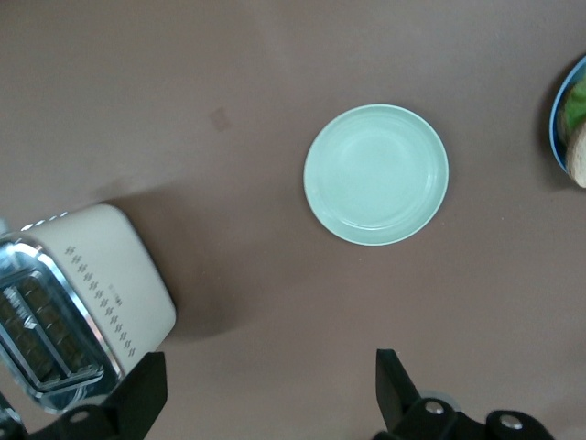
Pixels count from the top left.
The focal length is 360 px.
What's the distance from the claw tips to the toaster? Answer in a sentence.
The Euclidean distance from the gripper fingertips to the toaster is 0.371 meters.
Shift needed to aim at the pale mint-green plate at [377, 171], excluding any forward motion? Answer in a sentence.
To aim the arm at the pale mint-green plate, jog it 0.128 meters right and 0.106 meters up.
If the hand keeps moving straight where it points, how far until the fingertips are level with the pale mint-green plate? Answer in a sentence.
Counting only the direction the gripper points, the pale mint-green plate is ahead of the jaw tips by 0.359 meters.
